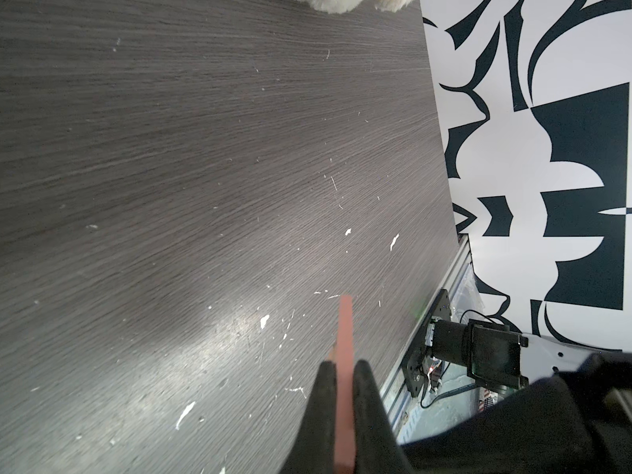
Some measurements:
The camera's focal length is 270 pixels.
farther target (the surface at (276, 450), the surface at (617, 191)): The surface at (617, 191).
the surface at (200, 25) depth: 19.4 cm.
est. distance the surface at (560, 420) to the surface at (146, 339): 20.2 cm.
